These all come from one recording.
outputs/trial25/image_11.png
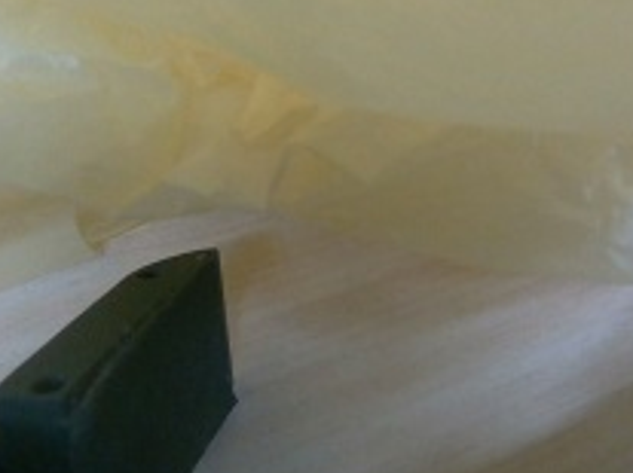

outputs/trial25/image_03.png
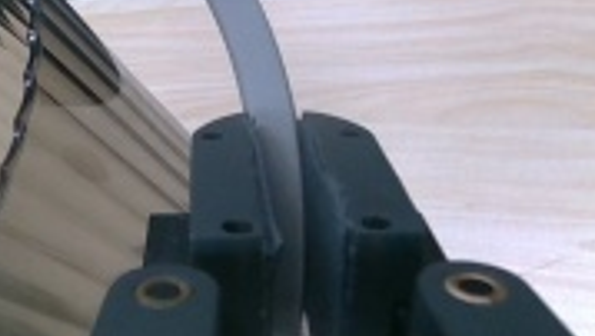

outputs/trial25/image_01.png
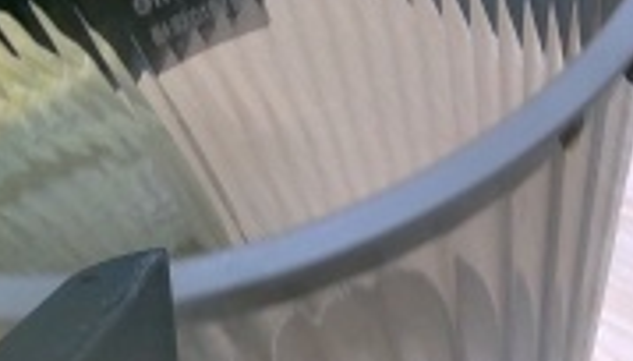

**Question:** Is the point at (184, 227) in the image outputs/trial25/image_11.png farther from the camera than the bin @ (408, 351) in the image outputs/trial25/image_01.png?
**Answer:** Nope.

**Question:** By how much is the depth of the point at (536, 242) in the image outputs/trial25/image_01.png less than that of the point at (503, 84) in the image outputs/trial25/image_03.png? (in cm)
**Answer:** 26.3 cm.

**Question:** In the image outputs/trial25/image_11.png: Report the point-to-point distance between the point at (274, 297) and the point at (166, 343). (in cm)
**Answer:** About 3.5 cm.

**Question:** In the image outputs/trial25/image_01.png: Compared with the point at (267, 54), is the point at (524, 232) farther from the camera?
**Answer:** Nope.

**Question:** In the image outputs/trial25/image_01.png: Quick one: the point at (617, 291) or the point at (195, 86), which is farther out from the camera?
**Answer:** The point at (617, 291).

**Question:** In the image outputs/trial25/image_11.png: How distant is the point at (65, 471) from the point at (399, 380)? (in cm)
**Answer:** About 5.4 cm.

